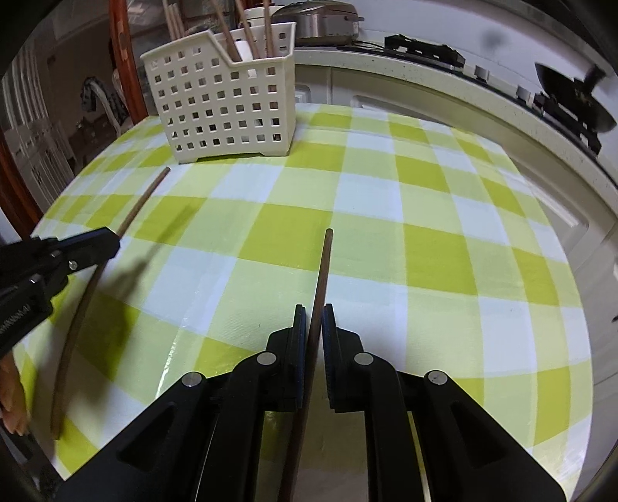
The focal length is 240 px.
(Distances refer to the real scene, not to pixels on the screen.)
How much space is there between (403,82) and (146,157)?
1.562 feet

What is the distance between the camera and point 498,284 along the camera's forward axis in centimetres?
14.0

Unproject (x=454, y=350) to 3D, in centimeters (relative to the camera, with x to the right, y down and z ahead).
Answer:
(8.5, 5.6, 11.5)

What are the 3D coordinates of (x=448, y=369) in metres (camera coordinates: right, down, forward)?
(0.079, 0.065, 0.108)

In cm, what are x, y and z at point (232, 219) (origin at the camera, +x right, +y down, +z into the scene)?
(-6.2, -2.9, 18.1)

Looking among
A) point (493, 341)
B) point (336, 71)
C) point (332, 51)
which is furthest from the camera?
point (336, 71)

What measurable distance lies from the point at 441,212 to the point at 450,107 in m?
0.319

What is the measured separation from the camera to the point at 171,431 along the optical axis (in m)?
0.042

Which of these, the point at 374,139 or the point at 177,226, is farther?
the point at 374,139

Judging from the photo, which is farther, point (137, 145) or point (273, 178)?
point (137, 145)

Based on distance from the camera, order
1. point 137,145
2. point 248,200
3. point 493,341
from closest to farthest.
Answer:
1. point 493,341
2. point 248,200
3. point 137,145

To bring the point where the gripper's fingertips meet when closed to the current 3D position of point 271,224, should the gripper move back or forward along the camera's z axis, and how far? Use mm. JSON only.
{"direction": "forward", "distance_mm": 47}

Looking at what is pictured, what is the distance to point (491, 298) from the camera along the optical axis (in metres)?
0.134

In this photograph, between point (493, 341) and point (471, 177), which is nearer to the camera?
point (493, 341)

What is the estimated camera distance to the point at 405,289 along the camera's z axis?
0.142 m

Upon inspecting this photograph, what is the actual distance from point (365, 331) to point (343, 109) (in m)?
0.359

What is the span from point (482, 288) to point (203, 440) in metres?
0.183

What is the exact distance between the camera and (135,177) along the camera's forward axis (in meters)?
0.239

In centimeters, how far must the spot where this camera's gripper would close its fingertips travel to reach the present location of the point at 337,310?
1.6

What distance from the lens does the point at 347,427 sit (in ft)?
0.309

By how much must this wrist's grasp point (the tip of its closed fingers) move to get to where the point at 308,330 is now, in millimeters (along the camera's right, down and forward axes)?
(-2, 5, -3)

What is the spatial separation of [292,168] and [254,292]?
0.450 feet

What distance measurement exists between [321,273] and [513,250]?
0.594 ft

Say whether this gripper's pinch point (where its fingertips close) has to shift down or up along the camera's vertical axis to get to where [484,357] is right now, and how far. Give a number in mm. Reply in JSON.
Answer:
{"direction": "down", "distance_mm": 27}

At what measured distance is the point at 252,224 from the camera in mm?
177

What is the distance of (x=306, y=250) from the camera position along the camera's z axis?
16.1cm

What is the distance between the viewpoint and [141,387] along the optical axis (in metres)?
0.099
